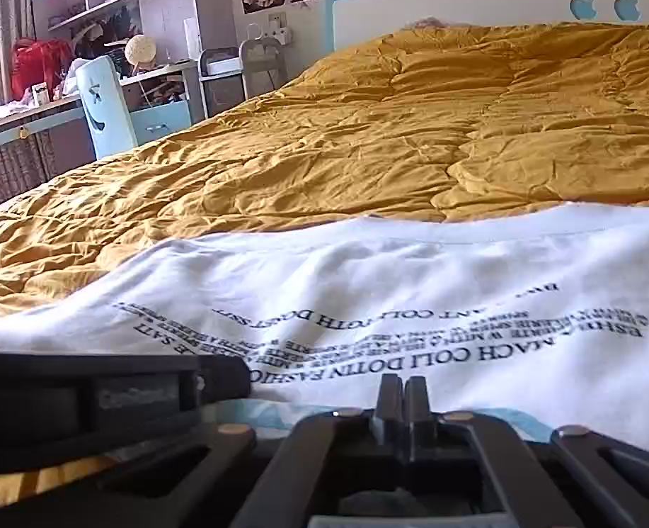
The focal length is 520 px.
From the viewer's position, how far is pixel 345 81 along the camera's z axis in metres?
1.607

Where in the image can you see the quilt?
(557,127)

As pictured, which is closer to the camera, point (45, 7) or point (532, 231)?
point (532, 231)

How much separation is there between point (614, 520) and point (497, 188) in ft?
1.560

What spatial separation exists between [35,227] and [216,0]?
1878 mm

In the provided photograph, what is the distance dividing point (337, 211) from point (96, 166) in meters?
0.663

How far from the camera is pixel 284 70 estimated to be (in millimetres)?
2080

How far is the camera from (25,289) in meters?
0.433

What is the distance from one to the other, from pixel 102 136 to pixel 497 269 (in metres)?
1.526

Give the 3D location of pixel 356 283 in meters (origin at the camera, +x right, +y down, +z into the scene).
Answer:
(0.017, 0.010, 0.279)

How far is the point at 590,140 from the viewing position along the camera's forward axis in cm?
60.1

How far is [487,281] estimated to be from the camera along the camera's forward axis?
25.1cm

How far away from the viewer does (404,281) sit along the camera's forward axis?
275 mm

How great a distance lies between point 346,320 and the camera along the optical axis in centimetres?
24.7

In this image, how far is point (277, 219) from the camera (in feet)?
1.770

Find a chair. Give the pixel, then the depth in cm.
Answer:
(98,106), 145.2 cm

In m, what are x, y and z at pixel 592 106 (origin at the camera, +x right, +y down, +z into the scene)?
(0.616, -0.374, 1.090)

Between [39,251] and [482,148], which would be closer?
[39,251]

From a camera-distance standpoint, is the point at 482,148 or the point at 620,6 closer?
the point at 482,148
